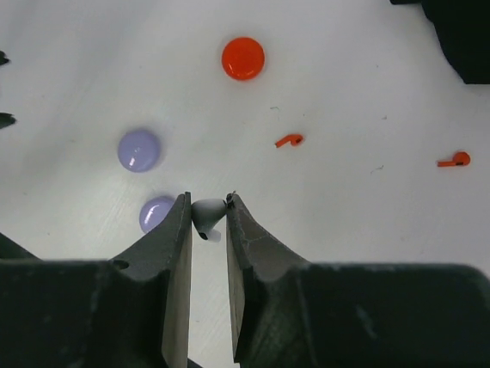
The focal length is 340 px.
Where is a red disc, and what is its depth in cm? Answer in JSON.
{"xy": [242, 53], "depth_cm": 37.7}
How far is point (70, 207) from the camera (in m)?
0.409
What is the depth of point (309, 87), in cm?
38.7
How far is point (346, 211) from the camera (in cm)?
38.4
